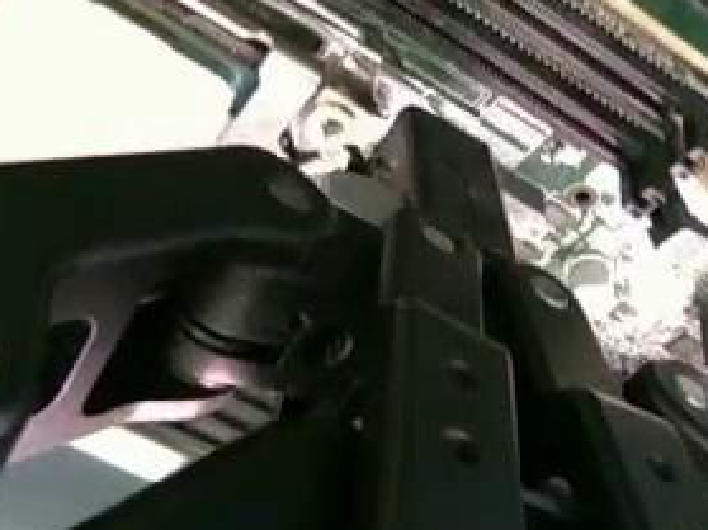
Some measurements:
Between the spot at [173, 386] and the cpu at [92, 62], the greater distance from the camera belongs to the cpu at [92, 62].
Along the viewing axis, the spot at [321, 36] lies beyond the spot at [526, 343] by 4.5 cm.
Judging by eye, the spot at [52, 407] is 9.5 cm from the camera.
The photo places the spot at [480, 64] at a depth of 15.3 cm.
